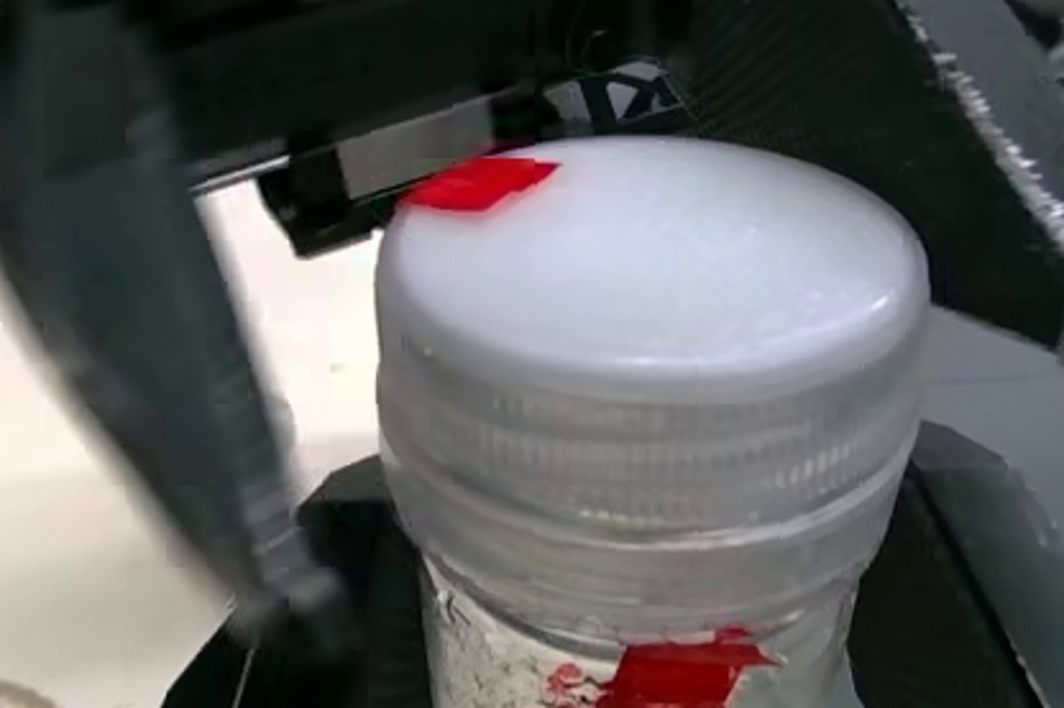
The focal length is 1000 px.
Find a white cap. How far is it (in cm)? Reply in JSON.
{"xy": [650, 361], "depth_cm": 5.4}
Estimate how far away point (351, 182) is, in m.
0.12
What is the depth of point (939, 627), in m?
0.06
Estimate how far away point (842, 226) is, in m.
0.06
